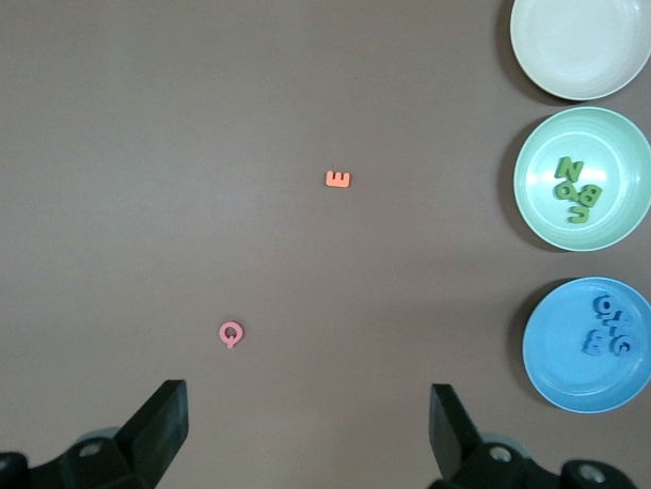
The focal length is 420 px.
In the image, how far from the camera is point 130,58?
58.1cm

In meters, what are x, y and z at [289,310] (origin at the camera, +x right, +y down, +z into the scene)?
(-0.051, 0.095, 0.601)

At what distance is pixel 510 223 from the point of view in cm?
58.8

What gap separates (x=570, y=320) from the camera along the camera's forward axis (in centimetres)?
58.9

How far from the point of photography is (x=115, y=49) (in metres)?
0.581

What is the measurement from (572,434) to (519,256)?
28.3 cm

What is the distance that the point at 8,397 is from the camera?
61.5cm

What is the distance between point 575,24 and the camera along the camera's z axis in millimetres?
566

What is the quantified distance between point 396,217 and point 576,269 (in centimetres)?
27.6

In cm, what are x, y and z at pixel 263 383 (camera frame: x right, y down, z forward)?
(-9.2, 20.5, 60.9)

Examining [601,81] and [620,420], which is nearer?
[601,81]

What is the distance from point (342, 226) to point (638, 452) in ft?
1.846

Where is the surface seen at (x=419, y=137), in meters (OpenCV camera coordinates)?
(0.134, -0.152, 0.582)

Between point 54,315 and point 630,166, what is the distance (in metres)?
0.852

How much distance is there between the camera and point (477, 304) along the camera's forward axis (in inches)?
23.49

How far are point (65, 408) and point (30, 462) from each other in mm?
99

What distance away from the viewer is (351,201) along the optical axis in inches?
23.21

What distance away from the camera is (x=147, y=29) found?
1.897ft

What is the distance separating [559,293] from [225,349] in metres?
0.489
